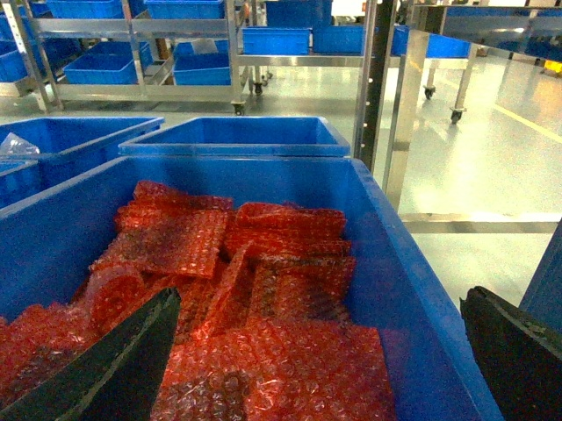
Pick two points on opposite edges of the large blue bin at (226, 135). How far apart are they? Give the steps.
Actual size ≈ 35.1 cm
Edge pixels: (145, 135), (342, 137)
Size in pixels = sqrt((342 - 145)^2 + (137 - 135)^2) = 197 px
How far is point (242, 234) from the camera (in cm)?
42.5
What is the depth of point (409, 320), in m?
0.211
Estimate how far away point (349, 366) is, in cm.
22.9
